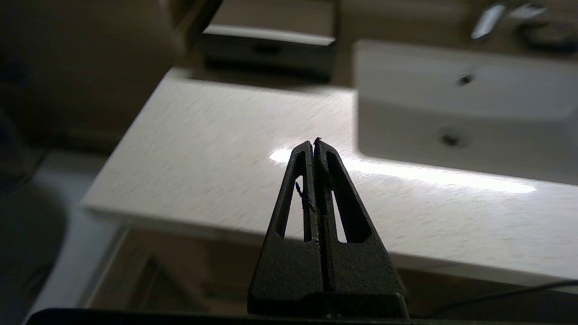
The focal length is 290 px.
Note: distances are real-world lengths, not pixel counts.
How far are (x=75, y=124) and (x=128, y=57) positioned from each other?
1.105 ft

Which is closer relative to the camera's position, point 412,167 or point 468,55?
point 412,167

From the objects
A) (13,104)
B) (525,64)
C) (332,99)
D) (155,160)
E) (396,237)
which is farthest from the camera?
(13,104)

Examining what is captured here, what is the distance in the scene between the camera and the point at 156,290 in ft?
2.12

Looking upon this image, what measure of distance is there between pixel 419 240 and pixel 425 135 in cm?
35.5

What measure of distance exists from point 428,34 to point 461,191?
0.39m

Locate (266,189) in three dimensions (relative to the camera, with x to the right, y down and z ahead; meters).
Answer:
(-0.026, 0.029, 0.359)

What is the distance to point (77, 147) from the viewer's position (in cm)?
70.7

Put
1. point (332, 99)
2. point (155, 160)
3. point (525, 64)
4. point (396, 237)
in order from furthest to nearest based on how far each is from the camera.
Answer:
point (525, 64) > point (332, 99) > point (155, 160) > point (396, 237)

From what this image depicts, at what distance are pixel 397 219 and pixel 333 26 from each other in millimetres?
321

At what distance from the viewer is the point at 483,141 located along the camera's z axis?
604mm

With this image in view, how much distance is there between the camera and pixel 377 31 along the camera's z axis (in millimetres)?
600

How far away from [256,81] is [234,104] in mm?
65

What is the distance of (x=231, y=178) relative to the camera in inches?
14.42

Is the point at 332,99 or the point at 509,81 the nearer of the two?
the point at 332,99

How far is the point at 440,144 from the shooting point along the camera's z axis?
599mm

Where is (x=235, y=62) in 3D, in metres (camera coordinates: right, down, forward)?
(-0.087, -0.170, 0.485)

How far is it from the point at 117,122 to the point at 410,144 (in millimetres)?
672

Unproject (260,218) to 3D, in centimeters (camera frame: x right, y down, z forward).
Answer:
(-3.1, 6.0, 33.6)

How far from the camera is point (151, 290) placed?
634 mm

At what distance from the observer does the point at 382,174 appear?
37.6 centimetres

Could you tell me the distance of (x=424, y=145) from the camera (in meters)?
0.59
